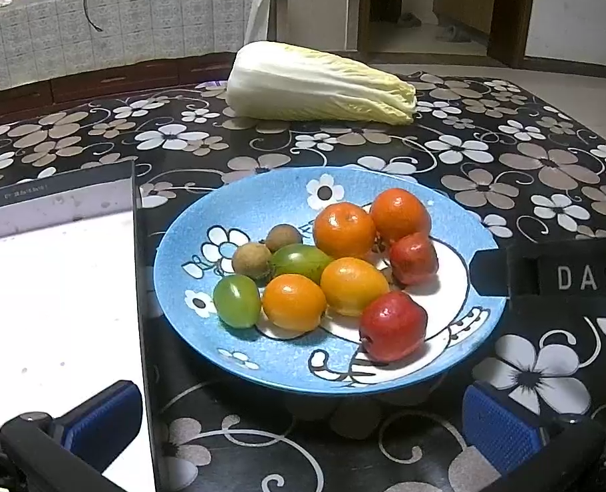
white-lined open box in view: True
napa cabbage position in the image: (317, 83)
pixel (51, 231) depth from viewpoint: 36 cm
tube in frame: False
